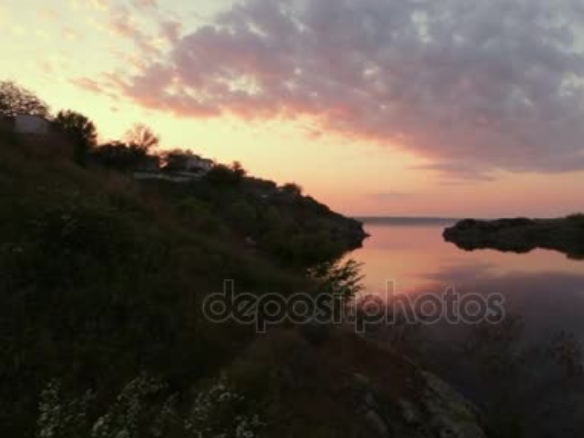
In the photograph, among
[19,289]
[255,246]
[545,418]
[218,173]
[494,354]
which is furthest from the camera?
[218,173]

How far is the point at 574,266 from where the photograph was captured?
40.8 meters

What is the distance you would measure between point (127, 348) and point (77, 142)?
2263 cm

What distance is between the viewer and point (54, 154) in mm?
17005

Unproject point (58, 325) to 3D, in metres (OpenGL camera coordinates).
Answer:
(-4.41, -2.07, -8.01)

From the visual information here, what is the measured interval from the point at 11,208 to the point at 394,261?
44.2 meters

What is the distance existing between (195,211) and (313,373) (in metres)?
16.4

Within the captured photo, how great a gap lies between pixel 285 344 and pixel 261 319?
2873 mm

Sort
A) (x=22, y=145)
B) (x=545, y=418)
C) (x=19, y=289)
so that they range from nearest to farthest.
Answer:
(x=19, y=289) < (x=545, y=418) < (x=22, y=145)

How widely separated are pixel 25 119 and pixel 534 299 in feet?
118

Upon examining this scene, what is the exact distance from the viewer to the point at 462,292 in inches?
1134

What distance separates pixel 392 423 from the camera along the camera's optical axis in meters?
7.61

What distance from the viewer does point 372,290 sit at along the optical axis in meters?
30.3

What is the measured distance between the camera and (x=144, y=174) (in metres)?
61.8

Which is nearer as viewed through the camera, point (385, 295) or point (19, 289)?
point (19, 289)

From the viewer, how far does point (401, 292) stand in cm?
2960

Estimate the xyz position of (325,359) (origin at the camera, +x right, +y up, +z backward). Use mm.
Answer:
(877, -3396, -8852)

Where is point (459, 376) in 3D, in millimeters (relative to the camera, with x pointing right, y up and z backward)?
(6671, -6235, -13576)

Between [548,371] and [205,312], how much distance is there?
13496 mm

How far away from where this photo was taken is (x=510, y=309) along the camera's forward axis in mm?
22744

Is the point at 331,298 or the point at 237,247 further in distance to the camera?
the point at 237,247

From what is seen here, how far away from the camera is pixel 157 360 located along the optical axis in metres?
8.01
